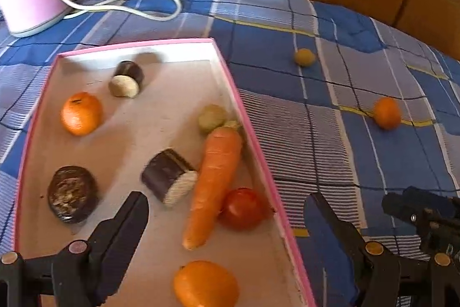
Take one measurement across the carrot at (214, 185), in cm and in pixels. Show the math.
Physical size ≈ 2.5 cm
Edge pixels: (195, 181), (229, 189)
Size in the image = sqrt((229 - 195)^2 + (189 - 181)^2) = 35 px
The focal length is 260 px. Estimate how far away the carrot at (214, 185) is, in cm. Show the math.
Distance = focal length * physical size / size in the image = 260 * 2.5 / 35 = 18.6 cm
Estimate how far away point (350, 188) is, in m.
0.214
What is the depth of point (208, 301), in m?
0.120
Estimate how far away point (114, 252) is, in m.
0.073
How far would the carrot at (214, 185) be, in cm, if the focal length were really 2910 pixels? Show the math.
Distance = focal length * physical size / size in the image = 2910 * 2.5 / 35 = 207.9 cm
